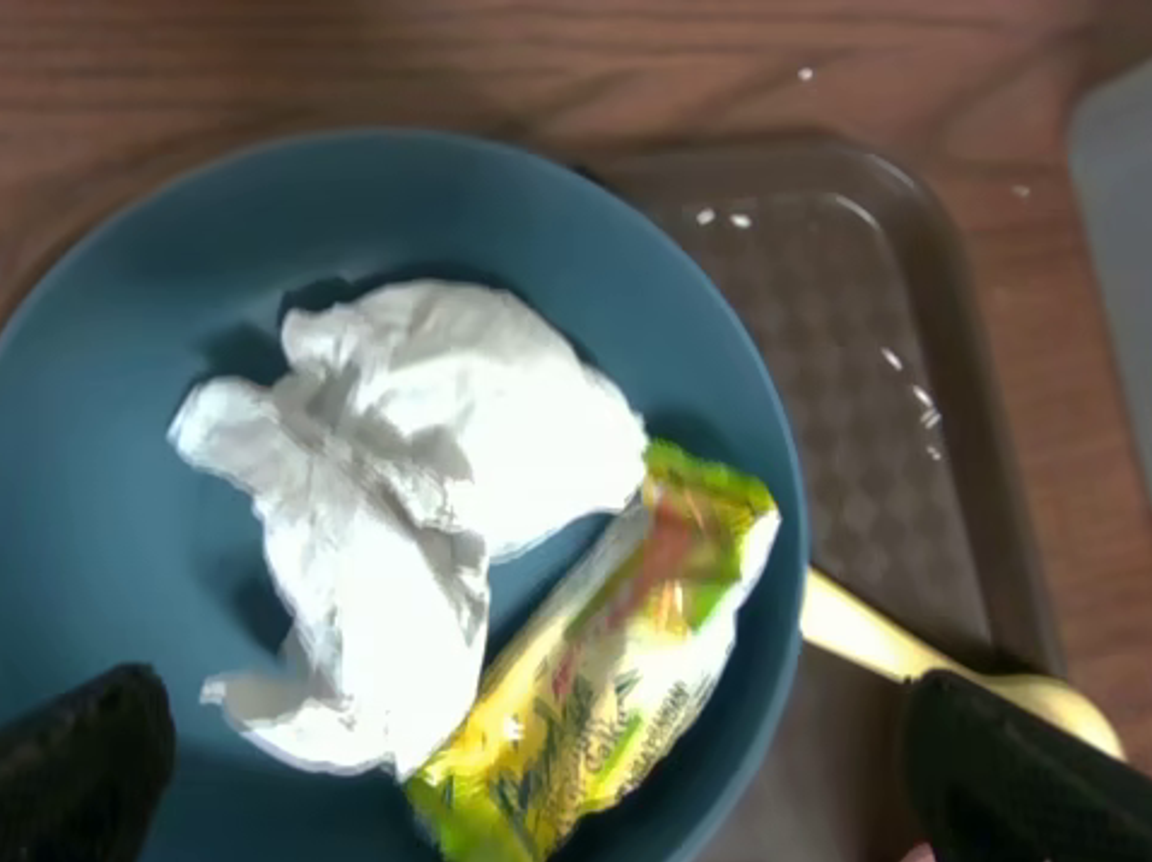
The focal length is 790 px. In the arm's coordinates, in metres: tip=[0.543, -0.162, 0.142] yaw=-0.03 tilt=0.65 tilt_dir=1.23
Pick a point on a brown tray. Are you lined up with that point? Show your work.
Brown tray: at (820, 237)
Spot straight below the gripper: (436, 633)
Offset right in the image: about 0.133 m
Offset up in the image: about 0.130 m
Image right, in the arm's axes = (cos(yaw), sin(yaw)) = (cos(-0.03), sin(-0.03)) = (1.000, -0.030)
Image up, in the arm's axes = (-sin(yaw), cos(yaw)) = (0.030, 1.000)
Move = offset right * image right + offset up * image up = 0.133 * (1.000, -0.030) + 0.130 * (0.030, 1.000) = (0.137, 0.126) m
Goal = tip + move = (0.543, -0.162) + (0.137, 0.126) = (0.680, -0.036) m
Distance to move = sqrt(0.137^2 + 0.126^2) = 0.186 m
Lined up (within 0.02 m)? 0.186 >= 0.02, so no
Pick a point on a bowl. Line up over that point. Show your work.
Bowl: at (97, 567)
Spot straight below the gripper: (436, 633)
Offset right in the image: about -0.082 m
Offset up in the image: about 0.015 m
Image right, in the arm's axes = (cos(yaw), sin(yaw)) = (cos(-0.03), sin(-0.03)) = (1.000, -0.030)
Image up, in the arm's axes = (-sin(yaw), cos(yaw)) = (0.030, 1.000)
Move = offset right * image right + offset up * image up = -0.082 * (1.000, -0.030) + 0.015 * (0.030, 1.000) = (-0.082, 0.017) m
Goal = tip + move = (0.543, -0.162) + (-0.082, 0.017) = (0.461, -0.145) m
Distance to move = sqrt((-0.082)^2 + 0.017^2) = 0.084 m
Lined up before moving (within 0.02 m)? 0.084 >= 0.02, so no
